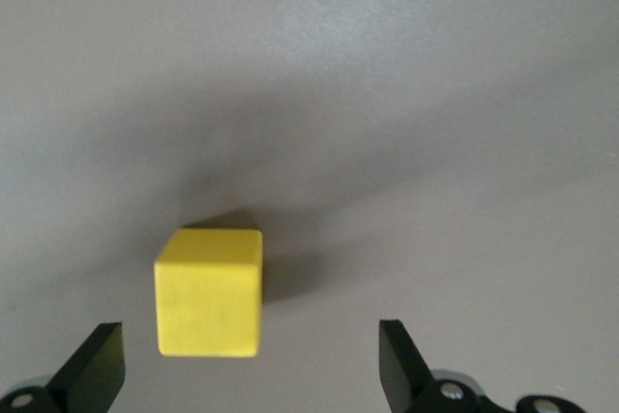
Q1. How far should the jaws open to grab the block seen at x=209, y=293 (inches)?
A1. A grasp on the block seen at x=209, y=293 requires a jaw opening of about 2.0 in.

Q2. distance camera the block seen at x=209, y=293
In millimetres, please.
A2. Seen from the camera, the block seen at x=209, y=293 lies at a depth of 208 mm.

